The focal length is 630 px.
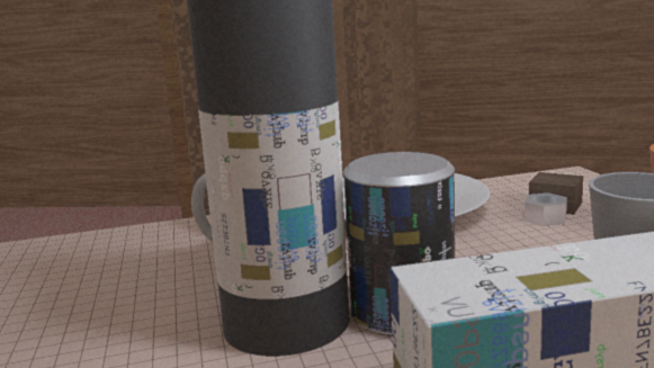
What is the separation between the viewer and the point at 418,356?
317 millimetres

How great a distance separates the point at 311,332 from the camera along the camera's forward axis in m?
0.409

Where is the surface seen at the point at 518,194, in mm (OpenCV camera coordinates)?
(214, 12, 695)

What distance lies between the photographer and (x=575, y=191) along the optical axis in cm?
61.5

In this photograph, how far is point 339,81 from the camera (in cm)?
202.9

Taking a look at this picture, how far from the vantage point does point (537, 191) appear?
633 mm

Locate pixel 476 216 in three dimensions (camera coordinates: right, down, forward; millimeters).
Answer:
(152, 33, 634)

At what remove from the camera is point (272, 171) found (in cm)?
37.6

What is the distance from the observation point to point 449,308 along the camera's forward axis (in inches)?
12.09

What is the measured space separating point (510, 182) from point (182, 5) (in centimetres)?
139.3

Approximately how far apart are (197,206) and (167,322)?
113 millimetres

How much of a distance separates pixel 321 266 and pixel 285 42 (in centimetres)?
14.1

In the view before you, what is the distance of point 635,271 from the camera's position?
13.02 inches
